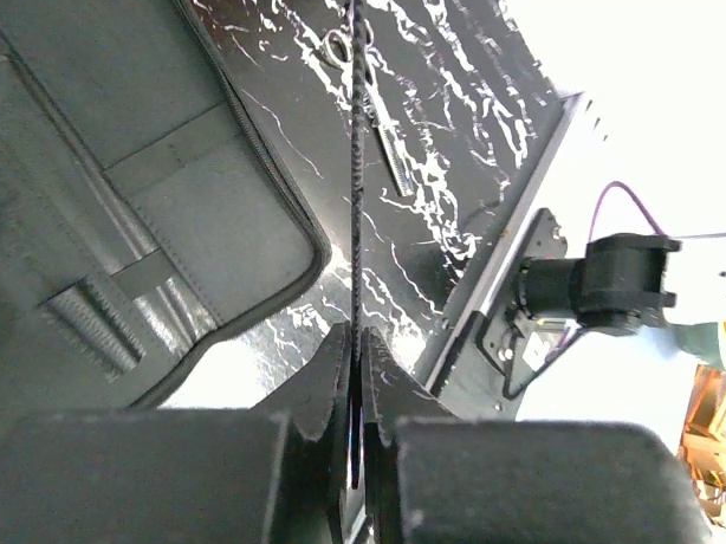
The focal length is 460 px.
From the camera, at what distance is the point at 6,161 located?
22.5 cm

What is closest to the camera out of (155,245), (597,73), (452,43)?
(155,245)

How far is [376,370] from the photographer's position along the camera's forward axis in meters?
0.101

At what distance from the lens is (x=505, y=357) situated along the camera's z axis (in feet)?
1.567

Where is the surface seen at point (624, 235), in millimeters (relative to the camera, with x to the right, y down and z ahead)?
(228, -31, 399)

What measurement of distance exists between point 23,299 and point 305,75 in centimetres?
23.9

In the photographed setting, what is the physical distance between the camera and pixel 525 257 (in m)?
0.500

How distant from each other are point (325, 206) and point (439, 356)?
0.185 m

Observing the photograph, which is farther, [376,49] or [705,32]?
[705,32]

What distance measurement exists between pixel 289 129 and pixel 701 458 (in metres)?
2.934

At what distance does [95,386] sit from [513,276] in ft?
1.292

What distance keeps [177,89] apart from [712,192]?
734 mm

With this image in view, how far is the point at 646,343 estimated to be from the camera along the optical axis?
2.401 ft

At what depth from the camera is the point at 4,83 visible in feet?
0.741

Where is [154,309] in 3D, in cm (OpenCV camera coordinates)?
(-12.1, 2.2, 26.6)

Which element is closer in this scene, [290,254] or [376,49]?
[290,254]

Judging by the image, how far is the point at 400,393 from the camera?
88mm

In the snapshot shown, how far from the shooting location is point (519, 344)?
49.2cm

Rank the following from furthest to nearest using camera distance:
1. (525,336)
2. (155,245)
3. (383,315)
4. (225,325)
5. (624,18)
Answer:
(624,18) > (525,336) > (383,315) > (225,325) > (155,245)

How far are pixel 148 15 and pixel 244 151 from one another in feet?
0.280

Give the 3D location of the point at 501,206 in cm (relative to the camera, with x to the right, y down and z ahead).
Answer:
(15.1, -7.1, 50.0)

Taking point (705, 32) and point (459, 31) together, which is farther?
point (705, 32)

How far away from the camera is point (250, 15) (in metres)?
0.321
